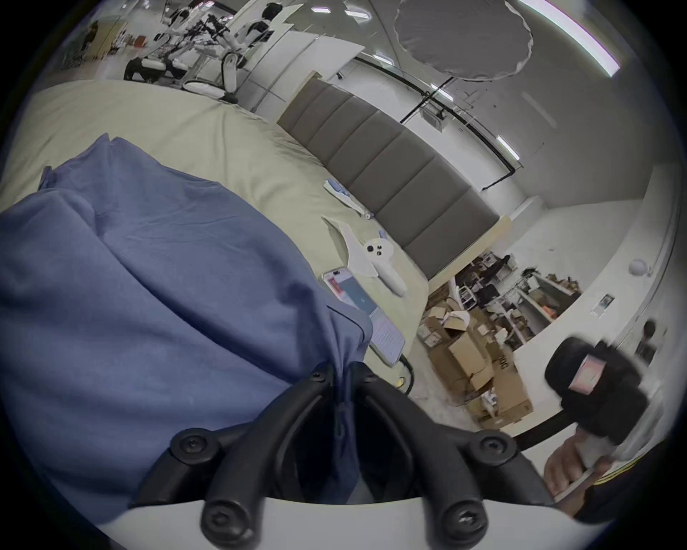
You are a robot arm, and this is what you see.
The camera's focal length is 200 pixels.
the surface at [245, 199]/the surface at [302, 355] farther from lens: The surface at [245, 199]
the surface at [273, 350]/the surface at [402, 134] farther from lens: The surface at [402, 134]
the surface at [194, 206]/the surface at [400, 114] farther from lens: The surface at [400, 114]
